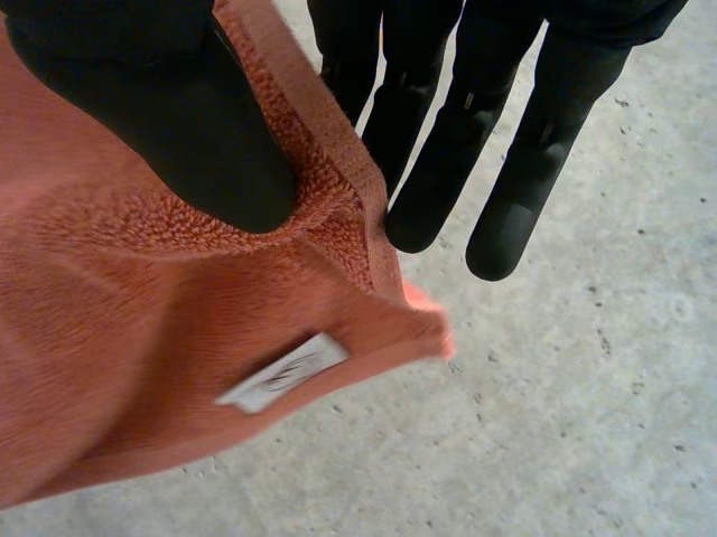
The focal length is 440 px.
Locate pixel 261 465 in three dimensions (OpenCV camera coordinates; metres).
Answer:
(-0.106, 0.229, 0.500)

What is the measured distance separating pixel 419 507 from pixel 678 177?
54.8 centimetres

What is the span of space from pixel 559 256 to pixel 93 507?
2.034ft

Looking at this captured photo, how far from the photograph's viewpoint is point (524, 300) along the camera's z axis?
553 mm

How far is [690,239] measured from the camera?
1.904 feet

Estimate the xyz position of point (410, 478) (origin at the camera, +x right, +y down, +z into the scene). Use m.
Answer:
(0.065, 0.249, 0.511)

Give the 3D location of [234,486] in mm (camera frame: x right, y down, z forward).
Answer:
(-135, 250, 494)

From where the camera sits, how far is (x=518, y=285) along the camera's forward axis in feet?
1.82

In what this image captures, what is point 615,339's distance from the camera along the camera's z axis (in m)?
0.56

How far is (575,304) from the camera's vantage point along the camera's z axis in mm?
557

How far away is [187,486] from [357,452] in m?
0.19

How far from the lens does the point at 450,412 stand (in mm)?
526

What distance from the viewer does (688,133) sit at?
1.976ft

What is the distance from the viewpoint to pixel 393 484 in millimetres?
509

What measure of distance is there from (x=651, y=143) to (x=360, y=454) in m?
0.56

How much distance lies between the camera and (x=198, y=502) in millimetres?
487

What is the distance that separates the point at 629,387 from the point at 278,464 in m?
0.44

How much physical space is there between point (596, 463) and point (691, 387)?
16.0cm
